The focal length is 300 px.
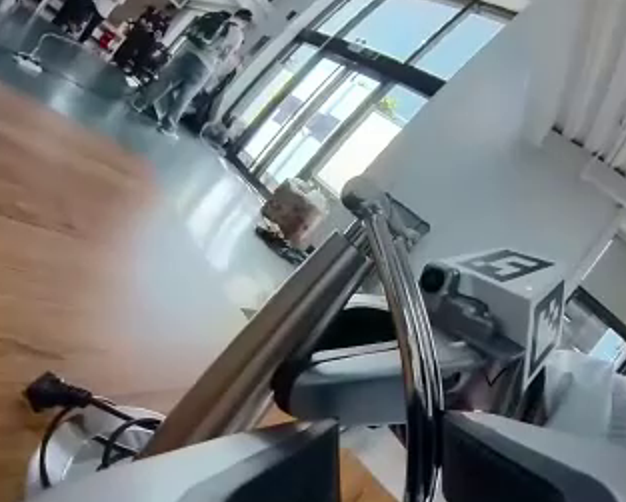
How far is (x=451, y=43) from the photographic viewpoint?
360.2 centimetres

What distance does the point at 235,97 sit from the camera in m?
5.354

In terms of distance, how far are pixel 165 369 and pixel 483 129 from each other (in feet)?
11.103

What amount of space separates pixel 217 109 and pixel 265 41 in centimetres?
156.0

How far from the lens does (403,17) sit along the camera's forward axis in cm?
415.6

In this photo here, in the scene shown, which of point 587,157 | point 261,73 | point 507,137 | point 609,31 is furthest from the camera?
point 261,73

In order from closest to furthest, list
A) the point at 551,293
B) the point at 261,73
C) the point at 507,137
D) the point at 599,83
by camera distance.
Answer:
the point at 551,293, the point at 599,83, the point at 507,137, the point at 261,73

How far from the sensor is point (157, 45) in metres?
5.119

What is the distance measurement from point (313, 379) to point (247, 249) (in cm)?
241.5

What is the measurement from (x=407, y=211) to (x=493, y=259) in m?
2.879

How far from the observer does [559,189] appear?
7.180 ft

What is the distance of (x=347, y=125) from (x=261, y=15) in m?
3.457

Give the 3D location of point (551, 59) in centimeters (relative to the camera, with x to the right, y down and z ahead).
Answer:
(155.1, -139.6, 149.0)

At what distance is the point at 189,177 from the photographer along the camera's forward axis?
2.978 metres

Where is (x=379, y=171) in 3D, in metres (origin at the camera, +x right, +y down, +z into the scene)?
(0.703, -0.895, 3.240)

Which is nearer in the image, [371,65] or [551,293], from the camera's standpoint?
[551,293]

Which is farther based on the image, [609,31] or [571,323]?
[571,323]

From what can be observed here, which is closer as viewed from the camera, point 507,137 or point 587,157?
point 587,157

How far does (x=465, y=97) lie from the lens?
2.921 metres

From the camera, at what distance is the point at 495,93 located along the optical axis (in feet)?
9.004

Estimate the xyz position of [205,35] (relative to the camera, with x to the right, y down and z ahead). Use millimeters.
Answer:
(-1316, -2414, 3092)

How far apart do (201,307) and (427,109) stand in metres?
3.481

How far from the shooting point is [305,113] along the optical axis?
4562mm
